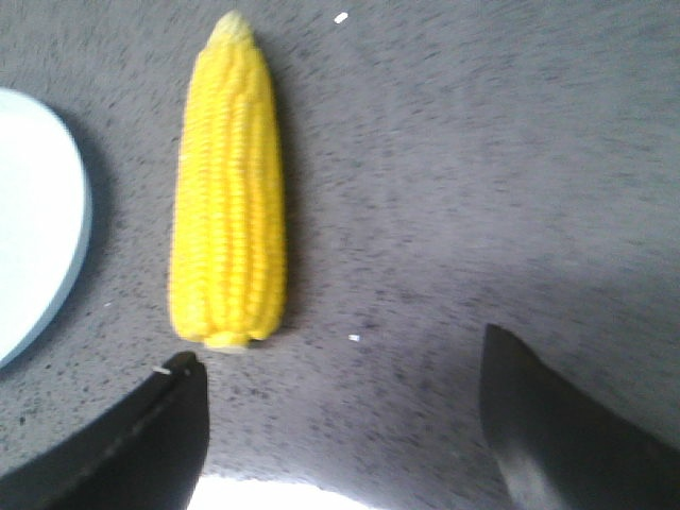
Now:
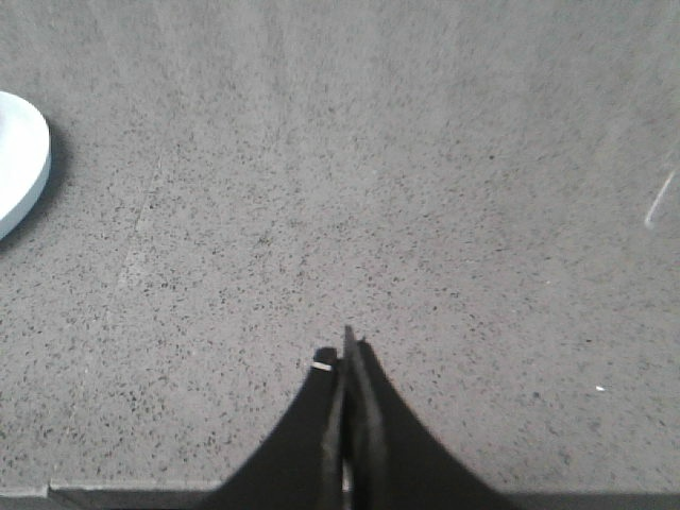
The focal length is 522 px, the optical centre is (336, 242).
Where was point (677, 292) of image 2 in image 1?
out of view
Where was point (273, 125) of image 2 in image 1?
[363, 120]
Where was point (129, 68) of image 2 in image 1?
[164, 25]
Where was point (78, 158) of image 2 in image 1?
[122, 184]
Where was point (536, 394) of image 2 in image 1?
out of view
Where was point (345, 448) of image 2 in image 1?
on the gripper
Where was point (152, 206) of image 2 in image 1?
hidden
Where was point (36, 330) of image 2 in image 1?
hidden
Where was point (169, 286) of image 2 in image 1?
[256, 388]
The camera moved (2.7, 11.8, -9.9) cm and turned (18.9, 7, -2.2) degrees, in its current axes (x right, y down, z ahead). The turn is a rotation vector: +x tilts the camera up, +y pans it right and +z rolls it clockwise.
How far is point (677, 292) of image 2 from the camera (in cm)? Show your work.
Same point in image 1: out of view, so can't triangulate
Depth ≈ 29.3 cm
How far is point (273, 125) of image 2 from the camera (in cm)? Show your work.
Same point in image 1: (363, 120)
Lens distortion: small
With the camera's turn undone = (363, 120) rotated by (-18.9, -7, 2.2) degrees = (300, 295)
Parallax in y = 295 - 125 = 170 px
Pixels from centre = 295 - 242 = 53 px
Depth = (focal length * move down - pixels from centre * move ahead) / parallax = (522 * 11.8 - 53 * (-9.9)) / 170 = (6159.6 - (-524.7)) / 170 = 6684.3 / 170 = 39.3 cm
